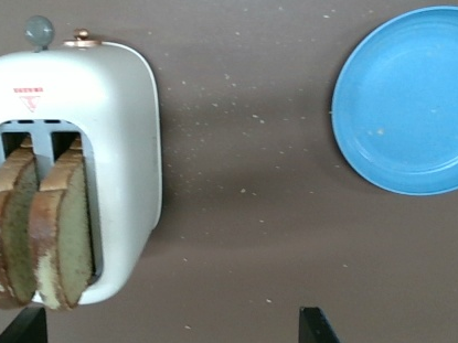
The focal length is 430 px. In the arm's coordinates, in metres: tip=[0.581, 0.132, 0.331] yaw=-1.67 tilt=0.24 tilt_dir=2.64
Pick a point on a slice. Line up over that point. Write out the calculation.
Slice: pixel (59, 221)
Going straight down, the gripper lands at: (219, 119)
Offset right in the image ≈ -0.096 m
Offset up in the image ≈ -0.018 m
Image right, in the arm's axes = (cos(yaw), sin(yaw)) = (cos(-1.67), sin(-1.67)) = (-0.099, -0.995)
Image up, in the arm's axes = (-sin(yaw), cos(yaw)) = (0.995, -0.099)
Move = offset right * image right + offset up * image up = -0.096 * (-0.099, -0.995) + (-0.018) * (0.995, -0.099) = (-0.008, 0.097) m
Goal = tip + move = (0.581, 0.132) + (-0.008, 0.097) = (0.573, 0.229) m
Distance to move = sqrt((-0.008)^2 + 0.097^2) = 0.097 m
Lined up before moving (within 0.02 m)? 0.097 >= 0.02, so no
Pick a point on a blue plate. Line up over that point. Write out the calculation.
Blue plate: pixel (432, 100)
Going straight down, the gripper lands at: (219, 119)
Offset right in the image ≈ 0.229 m
Offset up in the image ≈ 0.023 m
Image right, in the arm's axes = (cos(yaw), sin(yaw)) = (cos(-1.67), sin(-1.67)) = (-0.099, -0.995)
Image up, in the arm's axes = (-sin(yaw), cos(yaw)) = (0.995, -0.099)
Move = offset right * image right + offset up * image up = 0.229 * (-0.099, -0.995) + 0.023 * (0.995, -0.099) = (0.000, -0.230) m
Goal = tip + move = (0.581, 0.132) + (0.000, -0.230) = (0.581, -0.098) m
Distance to move = sqrt(0.000^2 + (-0.230)^2) = 0.230 m
Lined up before moving (within 0.02 m)? 0.230 >= 0.02, so no
